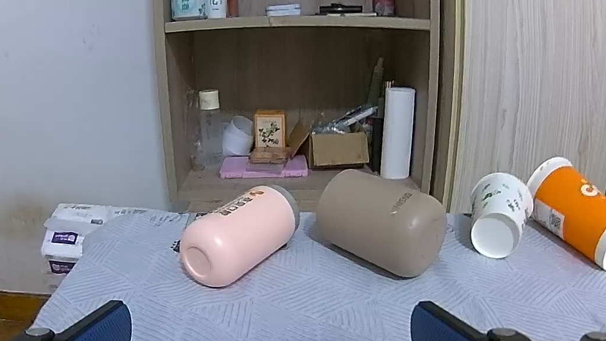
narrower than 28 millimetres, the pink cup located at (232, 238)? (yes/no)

no

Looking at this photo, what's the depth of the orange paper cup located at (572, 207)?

385 millimetres from the camera.

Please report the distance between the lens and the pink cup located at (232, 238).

The depth is 351 millimetres.

